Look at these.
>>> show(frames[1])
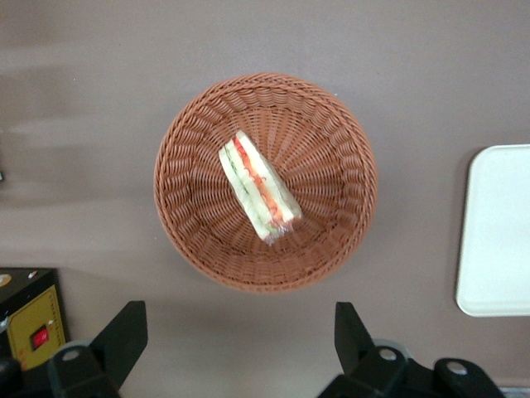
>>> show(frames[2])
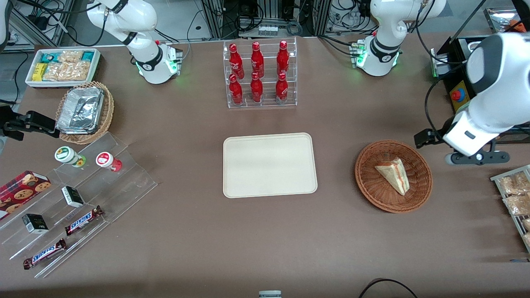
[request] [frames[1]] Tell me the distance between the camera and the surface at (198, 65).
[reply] 44.0 cm
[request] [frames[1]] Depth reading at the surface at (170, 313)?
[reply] 53.6 cm
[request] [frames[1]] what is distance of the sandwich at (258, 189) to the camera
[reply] 37.7 cm
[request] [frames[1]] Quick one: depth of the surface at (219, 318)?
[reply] 53.5 cm
